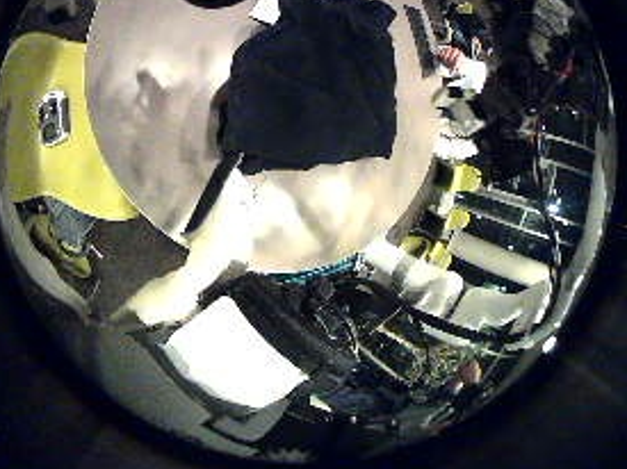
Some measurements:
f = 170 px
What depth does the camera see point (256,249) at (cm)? 27.2 centimetres or so.
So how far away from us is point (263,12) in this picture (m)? 0.077 metres or so.
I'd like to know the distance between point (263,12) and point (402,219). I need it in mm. It's about 2638 millimetres.
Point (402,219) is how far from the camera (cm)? Point (402,219) sits about 236.6 centimetres away.
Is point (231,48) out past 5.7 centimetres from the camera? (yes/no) Yes.
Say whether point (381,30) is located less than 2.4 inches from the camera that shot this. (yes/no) No.
